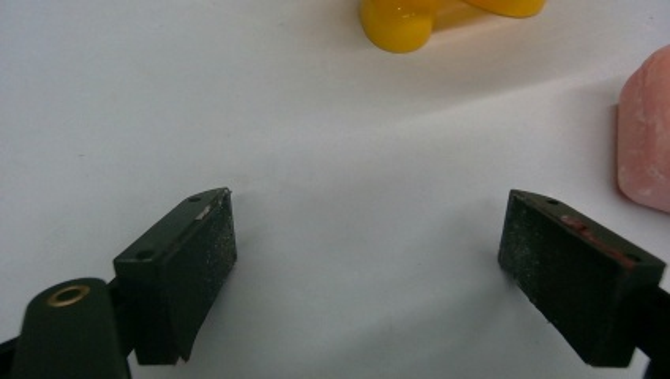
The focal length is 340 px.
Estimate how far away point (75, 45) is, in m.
0.141
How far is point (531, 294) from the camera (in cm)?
8.1
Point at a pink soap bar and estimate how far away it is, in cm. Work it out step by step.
Pixel: (643, 138)
Edges: (643, 63), (643, 204)
Span in pixels = 204 - 63 = 141 px
Physical span ≈ 4.2 cm
Distance = focal length × physical span / span in pixels = 340 × 4.2 / 141 = 10.1 cm
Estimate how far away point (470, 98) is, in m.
0.130
